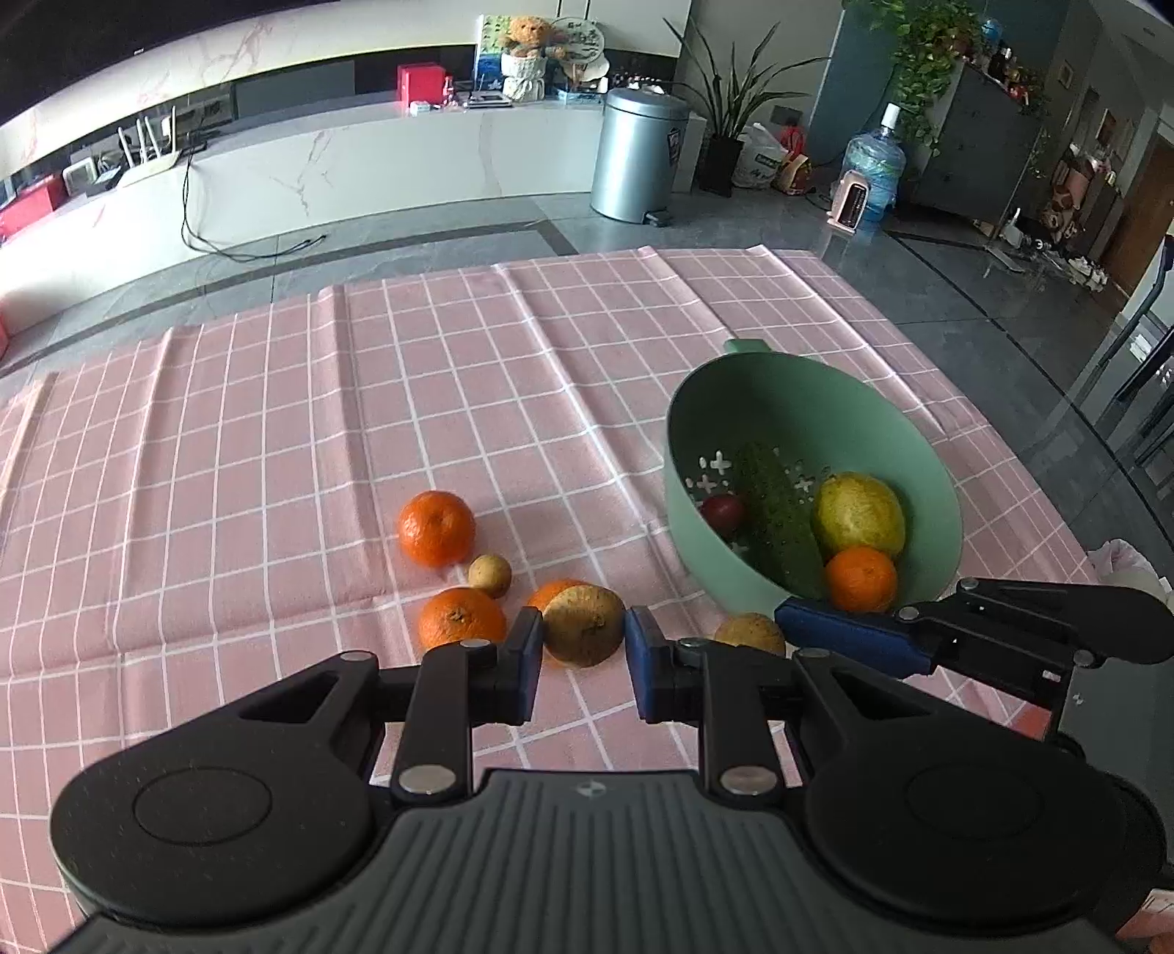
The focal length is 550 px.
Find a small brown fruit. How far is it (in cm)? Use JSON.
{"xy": [585, 617], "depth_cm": 13.9}
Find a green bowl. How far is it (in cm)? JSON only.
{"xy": [825, 422], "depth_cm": 36.5}
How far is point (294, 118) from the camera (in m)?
1.189
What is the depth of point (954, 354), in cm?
139.5
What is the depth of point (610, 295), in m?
0.503
